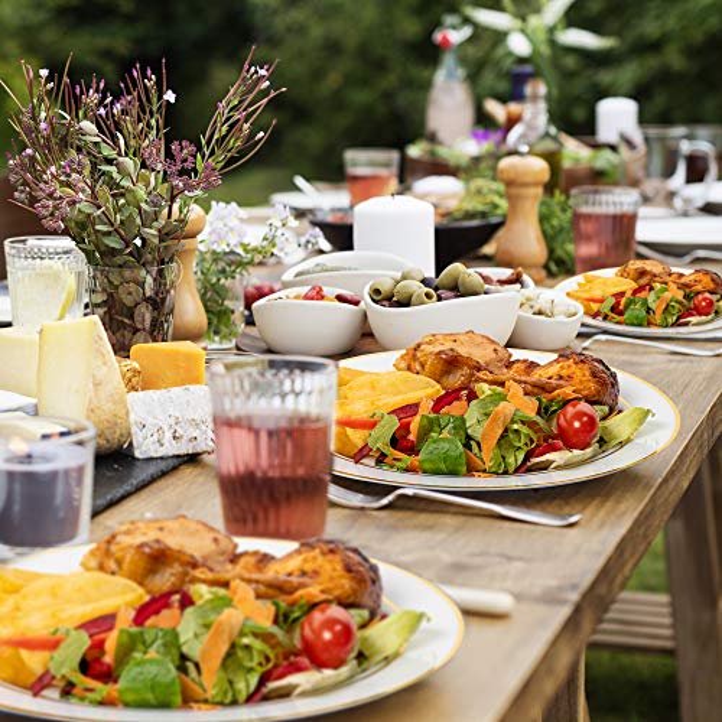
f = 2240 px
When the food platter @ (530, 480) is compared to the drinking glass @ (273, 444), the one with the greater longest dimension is the food platter.
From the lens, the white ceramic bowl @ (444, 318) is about 2.04 meters away.
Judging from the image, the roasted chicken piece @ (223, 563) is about 0.17 meters long.
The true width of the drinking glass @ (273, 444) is 0.08 meters.
